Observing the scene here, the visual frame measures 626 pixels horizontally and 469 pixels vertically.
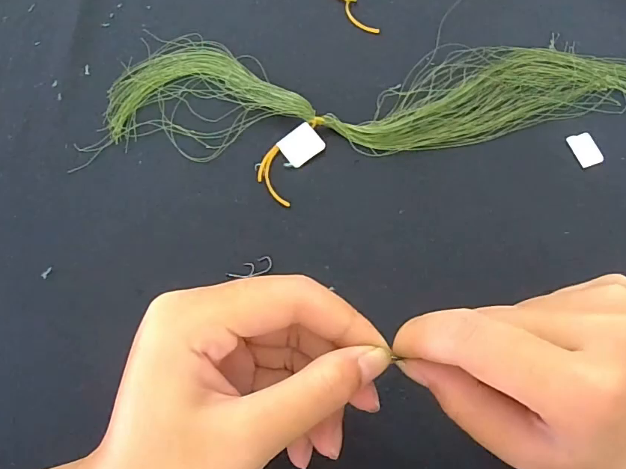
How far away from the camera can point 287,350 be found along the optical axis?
15.7cm

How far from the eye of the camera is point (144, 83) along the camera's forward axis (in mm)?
263

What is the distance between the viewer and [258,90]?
0.250 metres

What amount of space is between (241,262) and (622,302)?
163 millimetres

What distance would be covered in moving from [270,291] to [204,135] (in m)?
0.141

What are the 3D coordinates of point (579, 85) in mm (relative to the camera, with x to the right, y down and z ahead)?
(165, -100, 247)

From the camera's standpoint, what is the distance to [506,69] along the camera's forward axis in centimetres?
25.2

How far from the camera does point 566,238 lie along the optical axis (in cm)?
21.2

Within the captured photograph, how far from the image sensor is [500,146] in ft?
0.769

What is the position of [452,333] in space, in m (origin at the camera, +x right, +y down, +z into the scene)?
(0.038, 0.027, 0.121)

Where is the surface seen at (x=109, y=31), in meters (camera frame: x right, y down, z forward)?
(-0.153, -0.150, 0.291)

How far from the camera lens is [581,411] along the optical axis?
0.096 metres

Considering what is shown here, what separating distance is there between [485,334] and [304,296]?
5.5cm

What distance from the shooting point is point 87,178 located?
241mm

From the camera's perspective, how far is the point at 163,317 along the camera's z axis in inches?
4.97
